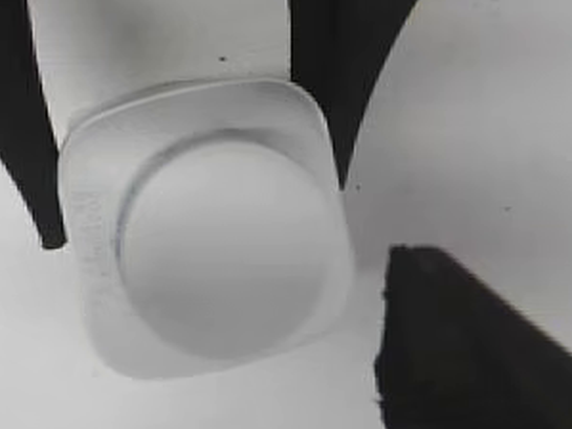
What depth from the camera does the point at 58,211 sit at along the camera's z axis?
201 mm

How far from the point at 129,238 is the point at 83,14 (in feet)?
0.43

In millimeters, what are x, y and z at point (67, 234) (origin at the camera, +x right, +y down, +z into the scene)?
(-45, 4, 193)

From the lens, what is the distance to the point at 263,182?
17.3cm

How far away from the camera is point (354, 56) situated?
196mm

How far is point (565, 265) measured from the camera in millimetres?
313

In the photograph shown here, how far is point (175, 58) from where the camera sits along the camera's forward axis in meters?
0.28

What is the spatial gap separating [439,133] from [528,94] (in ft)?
0.10

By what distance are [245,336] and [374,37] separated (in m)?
0.07

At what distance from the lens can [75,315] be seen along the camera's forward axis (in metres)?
0.29

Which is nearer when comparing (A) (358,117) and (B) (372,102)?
(A) (358,117)

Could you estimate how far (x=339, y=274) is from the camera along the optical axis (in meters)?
0.19

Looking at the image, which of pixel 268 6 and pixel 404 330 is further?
pixel 268 6

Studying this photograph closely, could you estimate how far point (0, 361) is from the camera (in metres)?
0.28

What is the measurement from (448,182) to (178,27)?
98 millimetres

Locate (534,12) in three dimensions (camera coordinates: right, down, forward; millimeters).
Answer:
(77, -64, 303)
